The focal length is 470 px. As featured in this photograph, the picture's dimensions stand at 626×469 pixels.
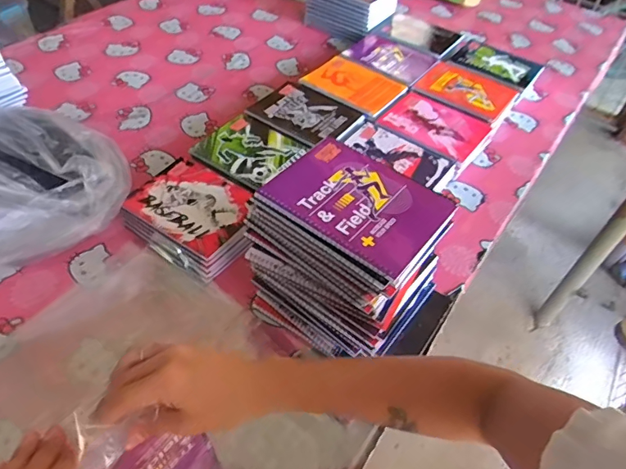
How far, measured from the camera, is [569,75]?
1.413m

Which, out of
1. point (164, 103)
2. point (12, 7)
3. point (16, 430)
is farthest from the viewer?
point (12, 7)

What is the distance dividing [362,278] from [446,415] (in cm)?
16.4

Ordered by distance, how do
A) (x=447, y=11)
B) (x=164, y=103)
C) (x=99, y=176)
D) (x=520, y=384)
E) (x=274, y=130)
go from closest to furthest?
1. (x=520, y=384)
2. (x=99, y=176)
3. (x=274, y=130)
4. (x=164, y=103)
5. (x=447, y=11)

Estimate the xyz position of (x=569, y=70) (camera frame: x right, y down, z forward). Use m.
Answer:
(0.788, -0.502, 1.431)

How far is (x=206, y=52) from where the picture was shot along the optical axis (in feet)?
4.060

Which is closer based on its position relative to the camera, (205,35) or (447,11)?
(205,35)

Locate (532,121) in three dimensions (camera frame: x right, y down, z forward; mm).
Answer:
(543, -279, 1154)

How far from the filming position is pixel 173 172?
0.822m

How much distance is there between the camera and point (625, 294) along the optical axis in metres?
2.151

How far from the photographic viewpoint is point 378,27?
4.012ft

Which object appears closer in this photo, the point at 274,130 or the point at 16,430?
the point at 16,430

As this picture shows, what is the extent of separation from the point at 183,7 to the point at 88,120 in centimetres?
57.2

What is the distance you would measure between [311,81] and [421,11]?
2.640ft

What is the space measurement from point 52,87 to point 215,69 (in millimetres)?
383

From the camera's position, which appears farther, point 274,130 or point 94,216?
point 274,130

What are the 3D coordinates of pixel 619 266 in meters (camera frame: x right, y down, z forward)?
(1.573, 0.162, 2.397)

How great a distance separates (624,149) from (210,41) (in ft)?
6.719

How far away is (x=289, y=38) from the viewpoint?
4.239 feet

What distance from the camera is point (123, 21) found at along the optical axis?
1.292 meters

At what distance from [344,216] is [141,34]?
102.2 cm

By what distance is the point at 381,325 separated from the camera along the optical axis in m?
0.570

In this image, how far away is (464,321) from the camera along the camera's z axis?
1.910 m
